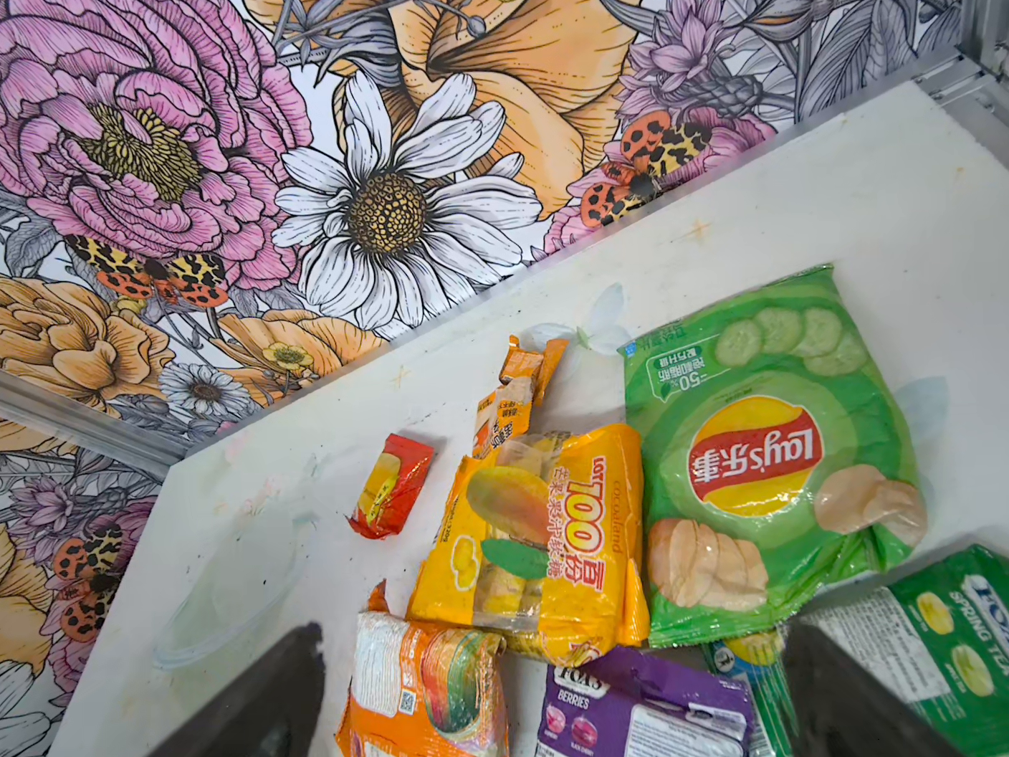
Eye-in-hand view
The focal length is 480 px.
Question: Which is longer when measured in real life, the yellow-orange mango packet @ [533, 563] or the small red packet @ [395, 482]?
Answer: The yellow-orange mango packet

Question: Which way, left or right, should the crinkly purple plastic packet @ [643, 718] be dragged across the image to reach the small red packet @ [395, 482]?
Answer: Left

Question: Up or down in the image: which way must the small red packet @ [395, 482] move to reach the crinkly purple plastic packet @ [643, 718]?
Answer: Down

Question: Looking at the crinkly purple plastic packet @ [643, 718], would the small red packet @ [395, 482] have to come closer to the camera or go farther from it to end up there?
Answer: Closer

